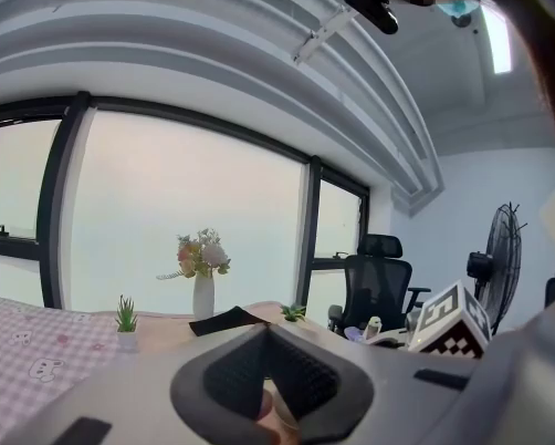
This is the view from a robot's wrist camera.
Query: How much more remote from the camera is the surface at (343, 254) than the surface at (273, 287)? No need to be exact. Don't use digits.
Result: four hundred forty-eight millimetres
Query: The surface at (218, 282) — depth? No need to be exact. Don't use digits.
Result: nine hundred eighty-one millimetres
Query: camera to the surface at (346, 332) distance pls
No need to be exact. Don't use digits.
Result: nine hundred ninety-nine millimetres
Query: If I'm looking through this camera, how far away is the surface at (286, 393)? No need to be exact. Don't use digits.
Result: seventy-two millimetres
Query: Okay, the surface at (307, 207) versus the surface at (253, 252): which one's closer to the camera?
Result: the surface at (253, 252)
